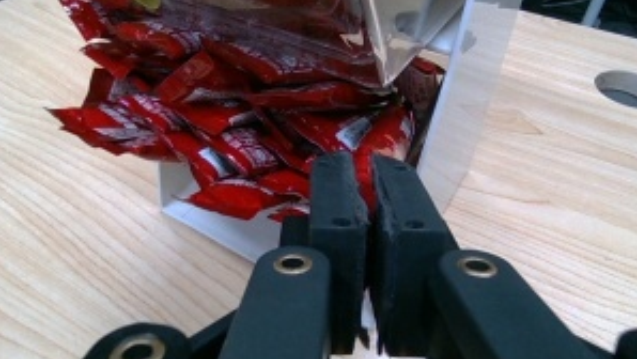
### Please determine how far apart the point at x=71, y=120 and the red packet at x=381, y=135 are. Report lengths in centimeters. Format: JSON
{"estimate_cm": 11.0}

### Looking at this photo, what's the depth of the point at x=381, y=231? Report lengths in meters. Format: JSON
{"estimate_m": 0.086}

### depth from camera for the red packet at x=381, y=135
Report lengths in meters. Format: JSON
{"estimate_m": 0.154}

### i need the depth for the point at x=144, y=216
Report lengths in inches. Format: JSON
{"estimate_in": 10.3}

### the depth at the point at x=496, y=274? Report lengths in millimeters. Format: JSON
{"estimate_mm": 71}

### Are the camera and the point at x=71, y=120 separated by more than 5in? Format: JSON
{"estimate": true}

